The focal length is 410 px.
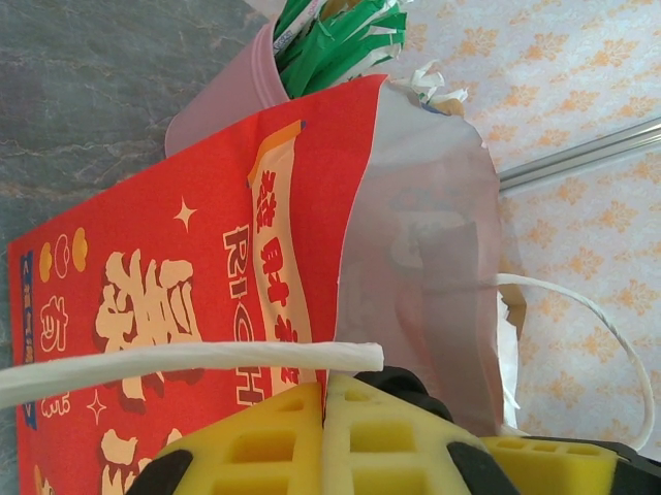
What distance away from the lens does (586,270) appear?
706 mm

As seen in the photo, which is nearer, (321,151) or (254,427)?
(254,427)

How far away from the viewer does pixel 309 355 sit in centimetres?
7.9

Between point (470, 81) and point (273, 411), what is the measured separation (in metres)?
0.653

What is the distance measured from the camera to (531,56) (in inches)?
22.23

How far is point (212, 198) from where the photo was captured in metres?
0.143

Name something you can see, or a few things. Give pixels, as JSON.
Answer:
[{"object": "white handle", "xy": [186, 361]}]

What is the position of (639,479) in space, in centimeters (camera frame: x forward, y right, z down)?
(13.3, 10.3, 7.6)

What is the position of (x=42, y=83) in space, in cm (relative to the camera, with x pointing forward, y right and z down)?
(30.4, -21.3, -12.5)

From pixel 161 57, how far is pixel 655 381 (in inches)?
30.73

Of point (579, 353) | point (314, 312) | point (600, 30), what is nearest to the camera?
point (314, 312)

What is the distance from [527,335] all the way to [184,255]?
75.1 cm

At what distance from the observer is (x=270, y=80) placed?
263 millimetres

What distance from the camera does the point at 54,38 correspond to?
1.039 ft

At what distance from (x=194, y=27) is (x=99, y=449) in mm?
398

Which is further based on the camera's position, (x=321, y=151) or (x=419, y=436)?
(x=321, y=151)

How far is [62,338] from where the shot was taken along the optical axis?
0.214 meters

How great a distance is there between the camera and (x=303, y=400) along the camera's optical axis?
7.8cm
